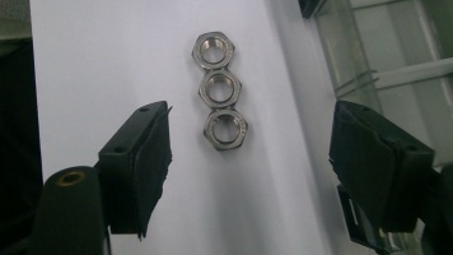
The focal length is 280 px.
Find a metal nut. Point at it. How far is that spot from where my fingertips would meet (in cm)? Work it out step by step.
Where the fingertips would meet: pixel (247, 118), depth ≈ 11.2 cm
Metal nut: pixel (215, 77), depth ≈ 14.7 cm
Forward = object depth − fingertip depth = 14.7 − 11.2 = 3.5 cm
Right of the fingertips ≈ -1.4 cm
Down from the fingertips ≈ -2.0 cm
Total distance = √(forward² + right² + down²) = √(3.5² + (-1.4)² + (-2.0)²) = 4.3 cm
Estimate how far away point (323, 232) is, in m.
0.14
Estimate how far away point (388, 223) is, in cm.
7.1
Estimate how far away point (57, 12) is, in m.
0.17
